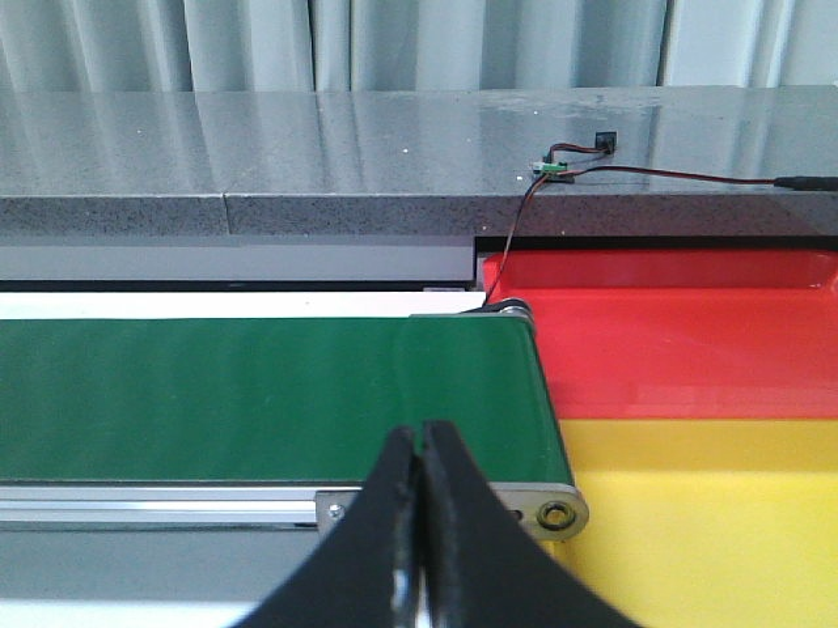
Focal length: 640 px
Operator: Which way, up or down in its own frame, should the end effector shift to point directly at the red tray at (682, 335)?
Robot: Down.
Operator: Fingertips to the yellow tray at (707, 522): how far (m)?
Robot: 0.28 meters.
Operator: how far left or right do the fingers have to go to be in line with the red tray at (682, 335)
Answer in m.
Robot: Right by 0.21 meters.
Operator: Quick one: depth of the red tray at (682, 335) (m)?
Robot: 0.51 meters.
